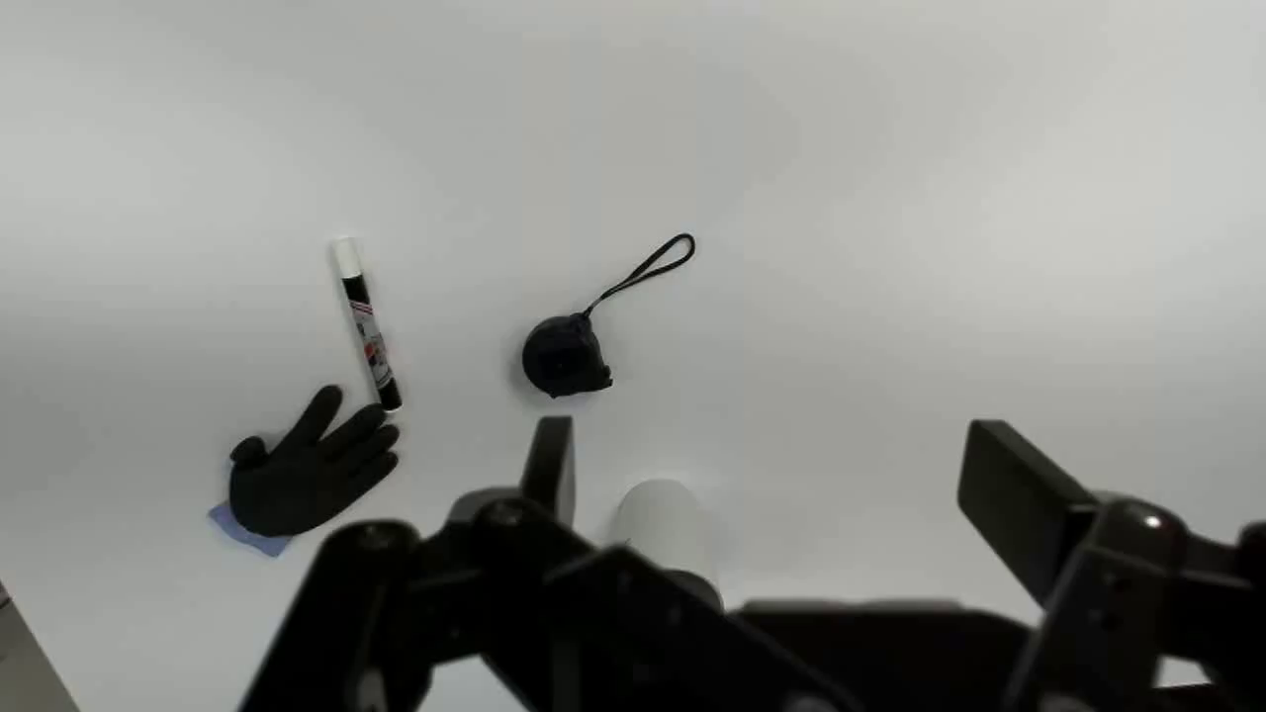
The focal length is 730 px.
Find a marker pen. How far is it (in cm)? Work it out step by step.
Position in the image: (370, 324)
Edge pixels: (339, 238), (391, 411)
Apparent span = sqrt((391 - 339)^2 + (411 - 238)^2) = 181 px
Actual span: about 14.5 cm
Depth = focal length * actual span / apparent span = 730 * 14.5 / 181 = 58.5 cm
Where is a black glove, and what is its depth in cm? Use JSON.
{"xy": [297, 479], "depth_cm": 61.6}
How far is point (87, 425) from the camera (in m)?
0.61
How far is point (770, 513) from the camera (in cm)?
67.4
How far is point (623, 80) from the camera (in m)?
0.51
